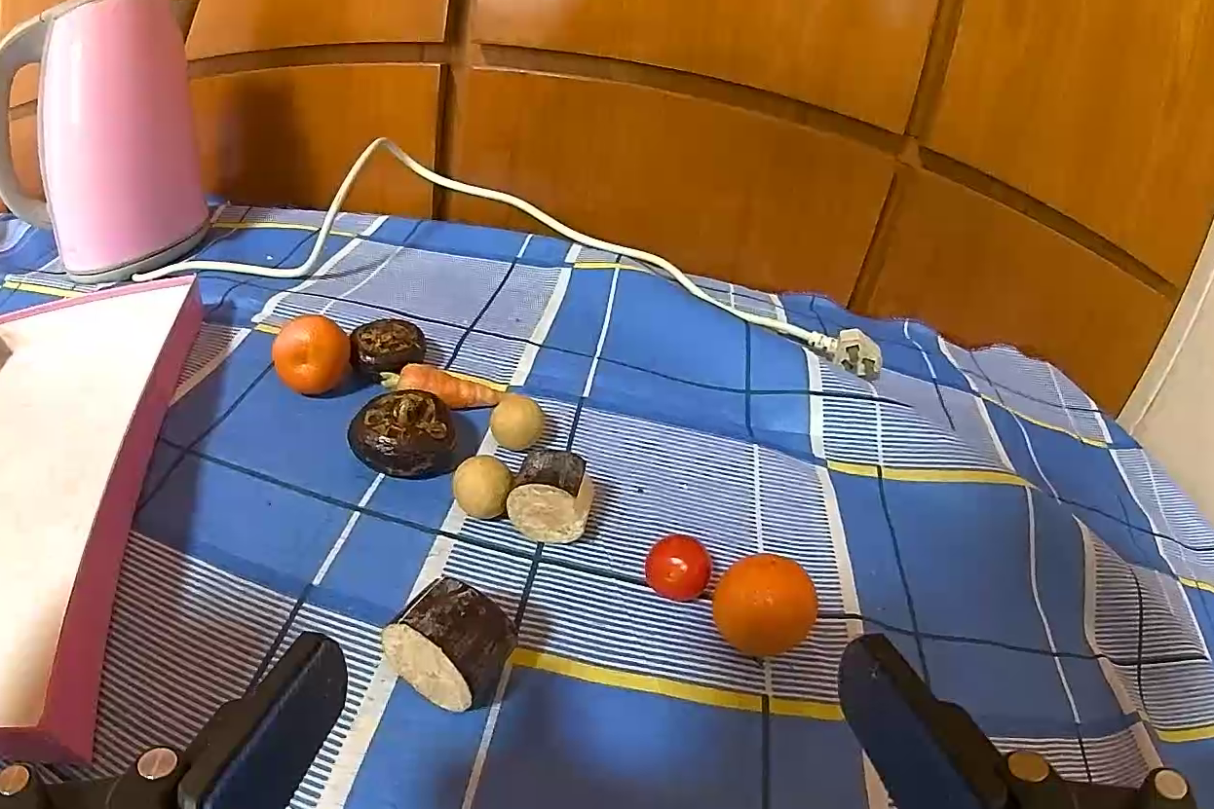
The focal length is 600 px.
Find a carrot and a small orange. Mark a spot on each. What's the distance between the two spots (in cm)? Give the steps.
Carrot: at (460, 391), depth: about 29.6 cm
Small orange: at (763, 598), depth: about 19.9 cm
Offset across the image: about 15.1 cm
Depth offset = 29.6 - 19.9 = 9.7 cm
Distance = sqrt(offset across the image^2 + depth offset^2) = sqrt(15.1^2 + 9.7^2) = 17.9 cm
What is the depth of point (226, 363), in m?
0.293
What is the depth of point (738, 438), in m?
0.317
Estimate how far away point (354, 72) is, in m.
0.420
